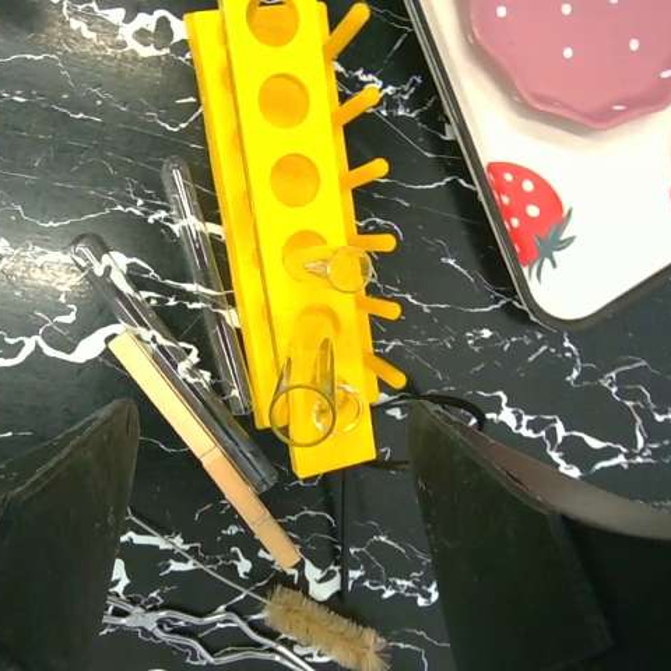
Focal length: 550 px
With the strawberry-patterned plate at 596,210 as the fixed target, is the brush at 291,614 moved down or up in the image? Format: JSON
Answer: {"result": "up"}
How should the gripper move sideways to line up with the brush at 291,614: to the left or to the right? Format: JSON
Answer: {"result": "right"}
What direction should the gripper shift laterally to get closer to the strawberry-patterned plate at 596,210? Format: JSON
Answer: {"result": "right"}
